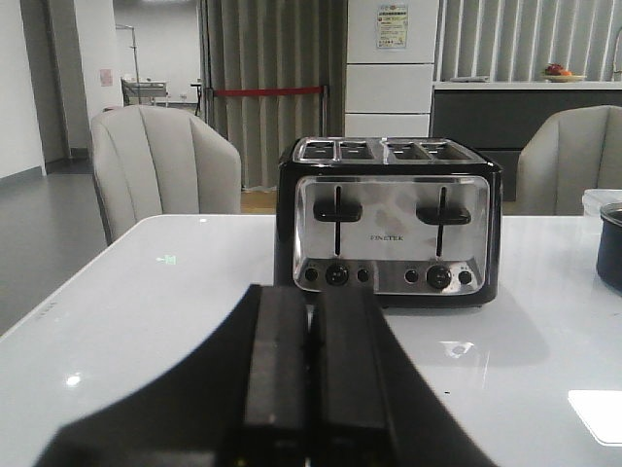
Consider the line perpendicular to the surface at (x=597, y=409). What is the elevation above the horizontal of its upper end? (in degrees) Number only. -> 88
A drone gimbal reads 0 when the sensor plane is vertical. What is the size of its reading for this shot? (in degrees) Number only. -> 19
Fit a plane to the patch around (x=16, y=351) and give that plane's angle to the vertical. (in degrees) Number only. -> 90
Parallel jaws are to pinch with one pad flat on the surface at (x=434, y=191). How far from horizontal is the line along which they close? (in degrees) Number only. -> 0
